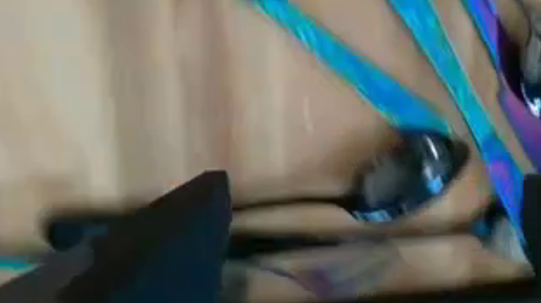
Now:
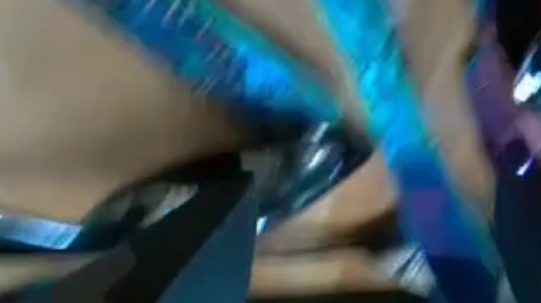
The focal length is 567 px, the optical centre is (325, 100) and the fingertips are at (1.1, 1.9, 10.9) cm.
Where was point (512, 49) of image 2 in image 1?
[514, 86]
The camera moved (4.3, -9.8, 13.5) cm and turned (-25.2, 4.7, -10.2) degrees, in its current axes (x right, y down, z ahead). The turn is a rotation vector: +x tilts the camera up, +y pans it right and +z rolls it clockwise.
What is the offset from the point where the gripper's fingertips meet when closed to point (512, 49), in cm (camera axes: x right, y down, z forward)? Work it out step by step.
In image 1: (514, 86)
Lens distortion: small
Without the rotation = (514, 86) rotated by (25.2, -4.7, 10.2) degrees = (502, -144)
Shift in y = -144 - 49 = -193 px
Pixels from centre = -144 - 100 = -244 px
Depth = (focal length · move down - pixels from centre · move ahead) / shift = (567 · (-9.8) - (-244) · 13.5) / (-193) = (-5556.6 - (-3294)) / (-193) = -2262.6 / (-193) = 11.7 cm
Right of the camera = (x - centre x) · depth / focal length = (512 - 325) · 11.7 / 567 = 3.9 cm
Down from the camera = (y - centre y) · depth / focal length = (49 - 100) · 11.7 / 567 = -1.1 cm
From the fingertips = (right, down, depth) - fingertips = (3.9, -1.1, 11.7) - (1.1, 1.9, 10.9) = (2.8, -3.0, 0.8) cm
Would closing now pinch that exact spot? no
